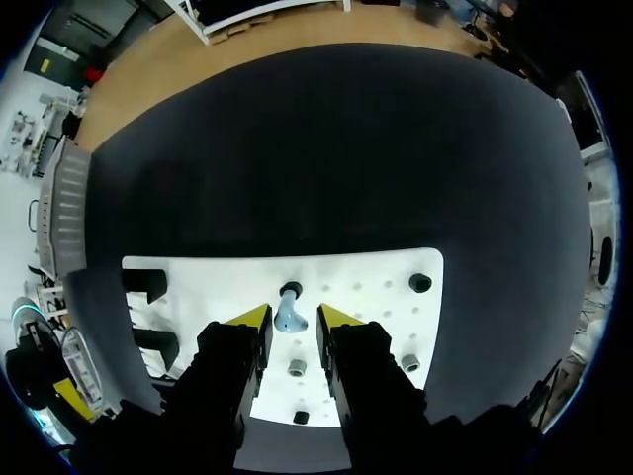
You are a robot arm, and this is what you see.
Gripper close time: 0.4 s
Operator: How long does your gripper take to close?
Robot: 0.4 s
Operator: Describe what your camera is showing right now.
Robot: A wide-angle view shows two black gripper fingers with yellow parts around a small light blue object, above a white board with holes and pegs on a dark table.
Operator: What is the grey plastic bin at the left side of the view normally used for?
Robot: It is normally used for storing or carrying things.
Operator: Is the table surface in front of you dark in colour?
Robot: Yes, it's dark.
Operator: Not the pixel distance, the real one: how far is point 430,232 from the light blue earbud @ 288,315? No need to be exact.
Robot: About 10 cm.
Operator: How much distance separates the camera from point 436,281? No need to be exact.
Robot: 11 cm.
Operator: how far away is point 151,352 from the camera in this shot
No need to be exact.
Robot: The depth is 16 cm.
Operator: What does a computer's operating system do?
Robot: It manages the computer's hardware and lets other programs run on it.
